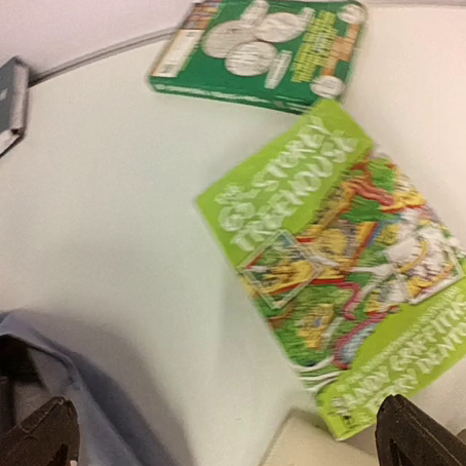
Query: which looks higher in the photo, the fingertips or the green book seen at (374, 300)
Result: the green book seen at (374, 300)
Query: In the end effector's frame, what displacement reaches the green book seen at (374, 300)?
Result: 3.3 inches to the right, 1.3 inches down and 4.1 inches forward
